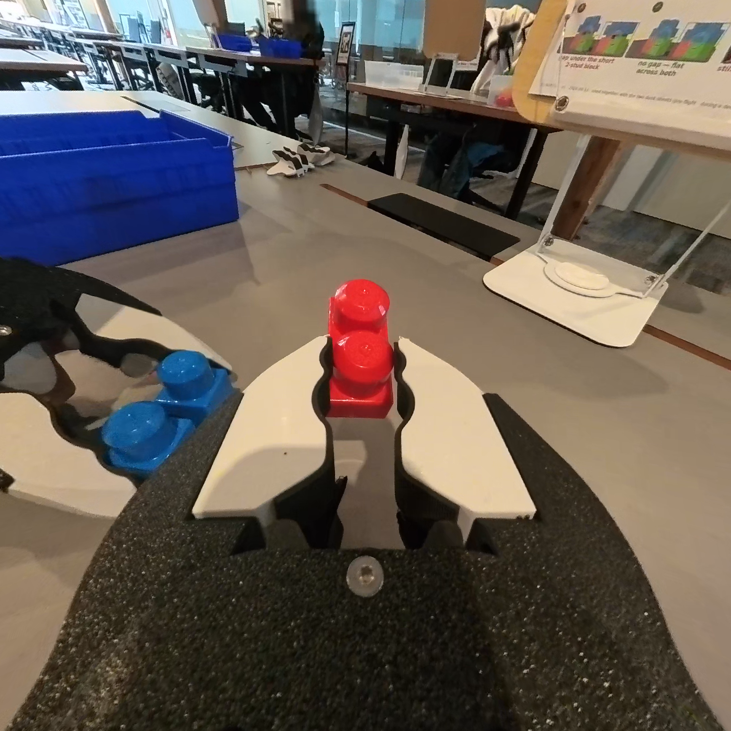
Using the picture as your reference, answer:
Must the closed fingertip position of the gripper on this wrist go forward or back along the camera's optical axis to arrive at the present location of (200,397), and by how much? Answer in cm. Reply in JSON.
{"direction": "forward", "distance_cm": 4.0}

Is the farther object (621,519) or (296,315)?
(296,315)

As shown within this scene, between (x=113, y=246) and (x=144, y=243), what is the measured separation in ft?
0.11

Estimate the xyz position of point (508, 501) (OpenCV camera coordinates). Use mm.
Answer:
(30, 28, 64)

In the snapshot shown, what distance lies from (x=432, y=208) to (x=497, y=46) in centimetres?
161.9

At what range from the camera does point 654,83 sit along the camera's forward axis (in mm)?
270

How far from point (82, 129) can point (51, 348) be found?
459 millimetres

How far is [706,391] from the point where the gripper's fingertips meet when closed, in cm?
33.0

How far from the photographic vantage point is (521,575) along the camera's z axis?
0.159 ft

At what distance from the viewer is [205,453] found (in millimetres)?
74

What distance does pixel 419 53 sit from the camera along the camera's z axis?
11.758 feet

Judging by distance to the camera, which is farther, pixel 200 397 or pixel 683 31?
pixel 683 31

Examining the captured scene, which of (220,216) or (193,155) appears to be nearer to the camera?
(193,155)

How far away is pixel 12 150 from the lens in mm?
392

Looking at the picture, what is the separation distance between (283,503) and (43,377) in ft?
0.66

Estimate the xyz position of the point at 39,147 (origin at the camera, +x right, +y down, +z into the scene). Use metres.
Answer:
(-0.432, -0.288, 0.406)

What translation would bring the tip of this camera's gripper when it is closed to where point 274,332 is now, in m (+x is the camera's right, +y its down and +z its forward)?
(-0.085, -0.021, 0.146)

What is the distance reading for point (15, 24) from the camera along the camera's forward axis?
3967 mm

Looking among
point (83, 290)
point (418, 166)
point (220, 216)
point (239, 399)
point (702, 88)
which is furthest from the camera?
point (418, 166)

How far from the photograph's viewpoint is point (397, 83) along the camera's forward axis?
5.950 feet

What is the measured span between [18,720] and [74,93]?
1.85 m

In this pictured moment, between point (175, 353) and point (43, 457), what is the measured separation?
0.07m

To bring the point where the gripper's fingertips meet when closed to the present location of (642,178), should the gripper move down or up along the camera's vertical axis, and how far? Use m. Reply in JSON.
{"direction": "up", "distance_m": 1.600}

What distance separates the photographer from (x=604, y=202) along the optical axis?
290.3 centimetres

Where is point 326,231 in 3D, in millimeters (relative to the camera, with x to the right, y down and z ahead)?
(-58, -197, 451)

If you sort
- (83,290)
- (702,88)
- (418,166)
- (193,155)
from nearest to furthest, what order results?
(83,290) < (702,88) < (193,155) < (418,166)

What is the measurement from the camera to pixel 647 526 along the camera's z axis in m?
0.19
